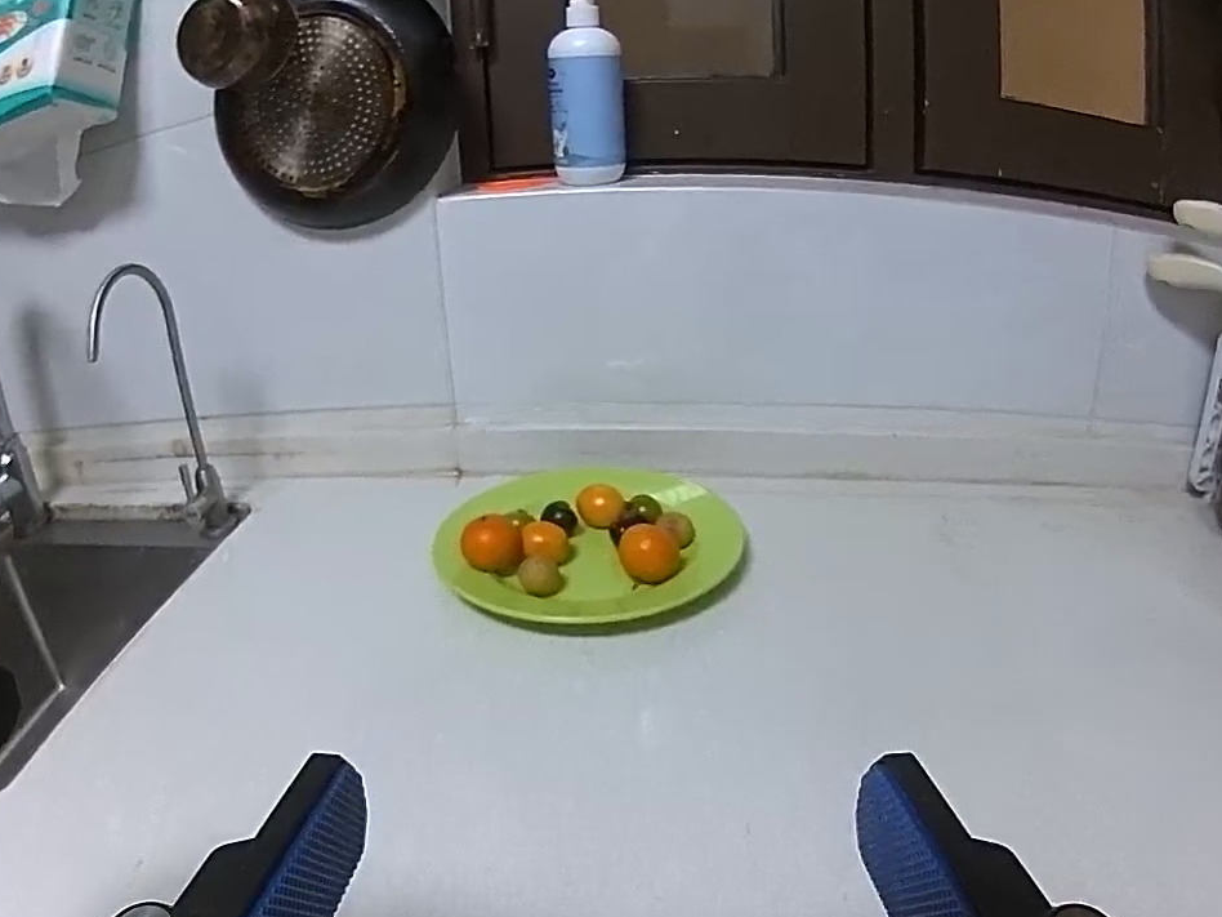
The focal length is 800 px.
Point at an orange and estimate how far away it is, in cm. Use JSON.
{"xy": [487, 544], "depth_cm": 52.4}
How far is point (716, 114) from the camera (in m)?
0.61
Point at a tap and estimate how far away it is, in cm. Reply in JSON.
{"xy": [1, 486], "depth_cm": 63.9}
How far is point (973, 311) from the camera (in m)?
0.60
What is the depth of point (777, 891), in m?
0.32
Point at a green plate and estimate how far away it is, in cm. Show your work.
Location: (596, 596)
Edge pixels: (432, 547), (745, 547)
Size in pixels = 745 - 432 = 313 px
True size: about 22.0 cm
Distance from the camera = focal length * true size / size in pixels = 800 * 22.0 / 313 = 56.2 cm
